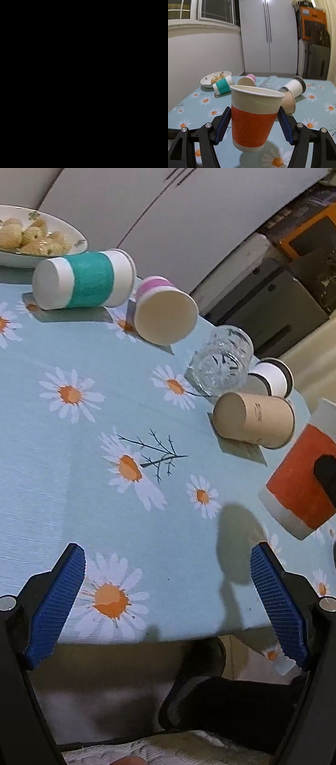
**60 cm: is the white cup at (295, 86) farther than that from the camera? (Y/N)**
N.

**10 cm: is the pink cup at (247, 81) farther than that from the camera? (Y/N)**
Y.

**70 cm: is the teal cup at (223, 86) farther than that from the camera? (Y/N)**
N.

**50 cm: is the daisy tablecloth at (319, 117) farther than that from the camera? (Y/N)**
N.

